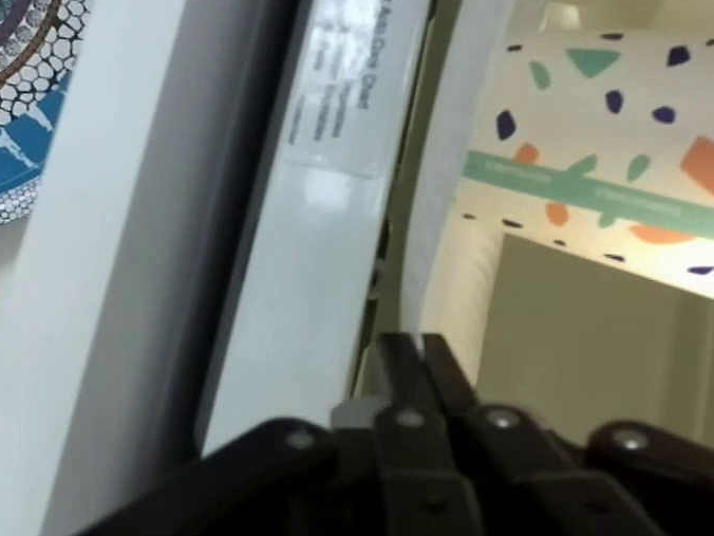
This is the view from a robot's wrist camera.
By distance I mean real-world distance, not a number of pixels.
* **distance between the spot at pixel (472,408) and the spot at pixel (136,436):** 3.3 in
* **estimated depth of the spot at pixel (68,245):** 5.6 in
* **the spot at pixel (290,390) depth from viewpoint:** 7.1 in
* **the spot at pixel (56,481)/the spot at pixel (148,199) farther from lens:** the spot at pixel (148,199)
